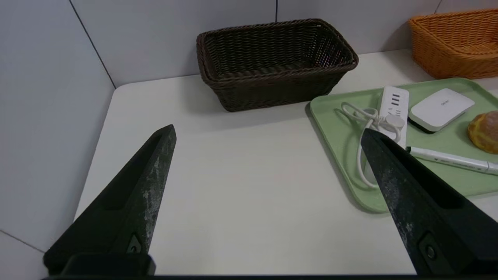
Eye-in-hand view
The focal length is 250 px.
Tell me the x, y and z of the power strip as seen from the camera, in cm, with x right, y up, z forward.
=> [27.6, 7.5, 47.4]
